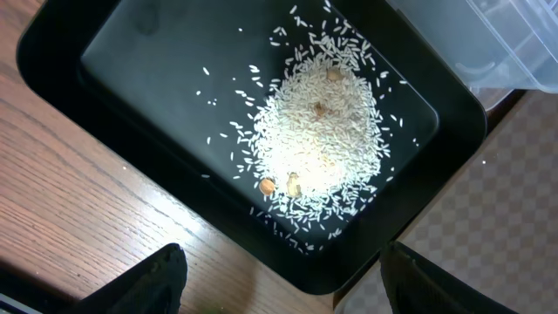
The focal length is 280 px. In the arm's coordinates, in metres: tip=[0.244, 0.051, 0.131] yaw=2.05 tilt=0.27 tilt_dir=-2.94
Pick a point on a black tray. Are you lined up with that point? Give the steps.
Black tray: pixel (120, 84)
Spot straight below the gripper: (266, 165)
Error right in the picture ≈ -0.111 m
Error up in the picture ≈ 0.063 m
Picture right, in the arm's axes = (cos(yaw), sin(yaw)) = (cos(2.05), sin(2.05)) = (-0.461, 0.887)
Picture up, in the arm's axes = (-sin(yaw), cos(yaw)) = (-0.887, -0.461)
Move = error right * picture right + error up * picture up = -0.111 * (-0.461, 0.887) + 0.063 * (-0.887, -0.461) = (-0.005, -0.128) m
New position = tip + move = (0.244, 0.051) + (-0.005, -0.128) = (0.239, -0.077) m
Distance to move = sqrt((-0.005)^2 + (-0.128)^2) = 0.128 m
Lined up (within 0.02 m)? 0.128 >= 0.02, so no
